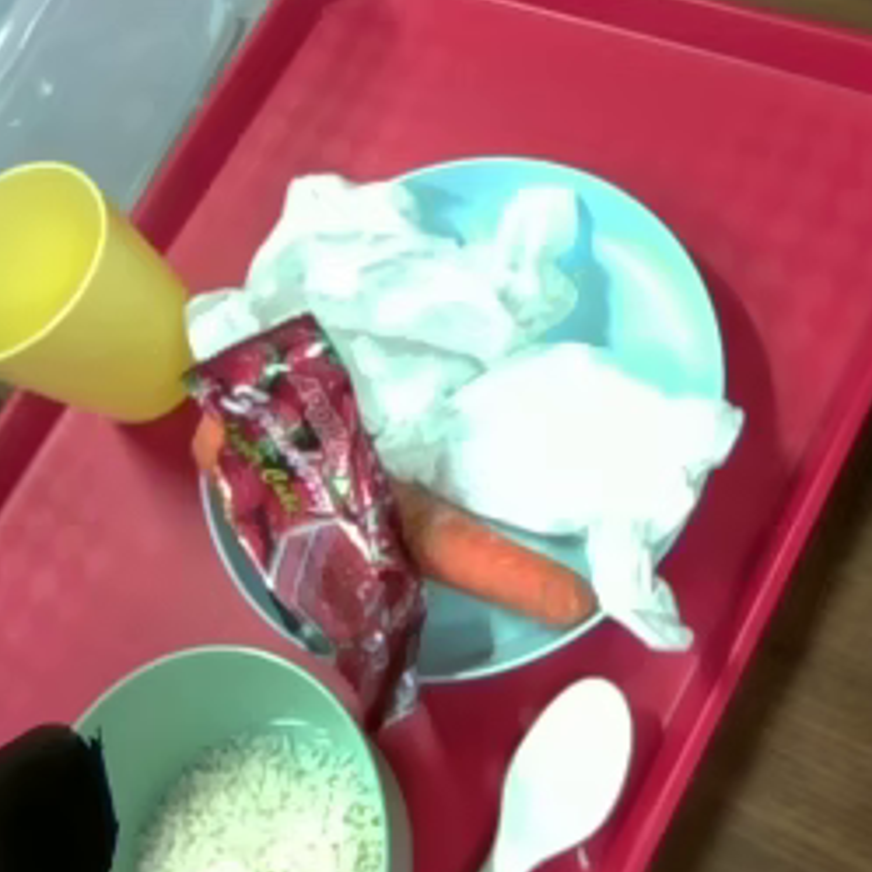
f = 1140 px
If you cut the picture in two and binned the half without the red shiny wrapper, which half, right or left, did you bin?
Right
With a gradient filter shading the upper part of the frame, which of the red shiny wrapper or the cup receives heavier shading?
The cup
If the camera turned toward the plate at (x=642, y=316) and badly overshot, from which edge of the view would the plate at (x=642, y=316) leave, right or left?
Left
If a cover slid in from the right edge of the image, would the red shiny wrapper be hidden before or after the cup?
Before
Would a gripper starting at the left edge of the image have more or less risk of hitting the cup than one at the right edge?
More
Reading the image line by line, starting at the top like a page of text, which of the red shiny wrapper or the cup comes later?
The red shiny wrapper
